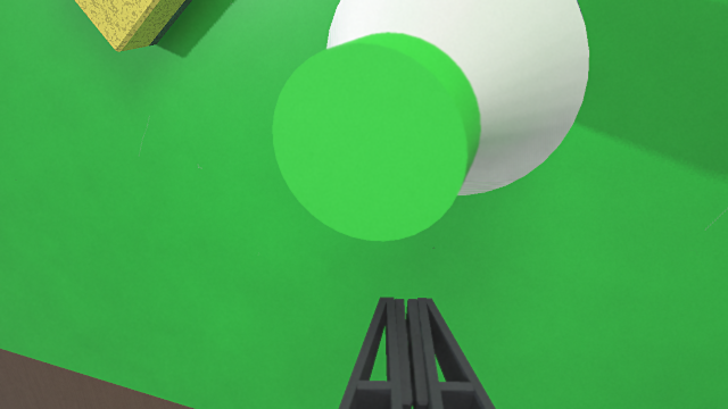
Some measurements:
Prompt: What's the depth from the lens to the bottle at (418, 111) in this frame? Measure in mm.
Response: Roughly 69 mm from the viewpoint.

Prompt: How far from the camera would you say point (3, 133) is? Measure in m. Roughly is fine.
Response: Depth: 0.39 m.

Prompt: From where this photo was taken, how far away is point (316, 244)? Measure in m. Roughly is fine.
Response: The depth is 0.33 m.

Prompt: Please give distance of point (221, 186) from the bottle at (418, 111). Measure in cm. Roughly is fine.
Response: Roughly 29 cm in a straight line.

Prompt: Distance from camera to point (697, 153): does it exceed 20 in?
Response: no

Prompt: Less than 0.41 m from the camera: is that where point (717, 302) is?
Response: yes

